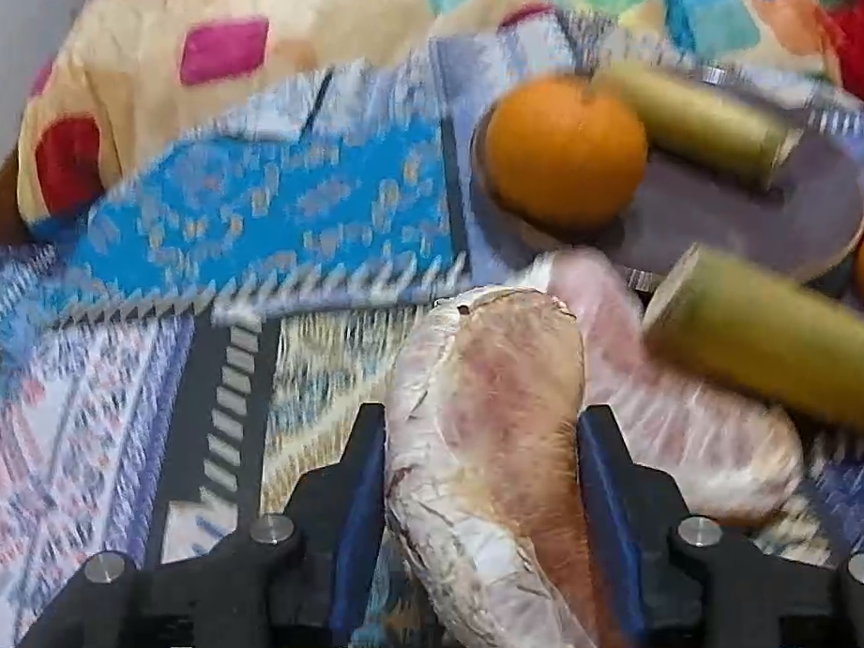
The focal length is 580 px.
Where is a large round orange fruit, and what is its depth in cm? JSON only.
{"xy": [562, 146], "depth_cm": 20.8}
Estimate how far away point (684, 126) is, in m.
0.259
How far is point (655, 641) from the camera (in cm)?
6.1
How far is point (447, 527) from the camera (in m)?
0.092
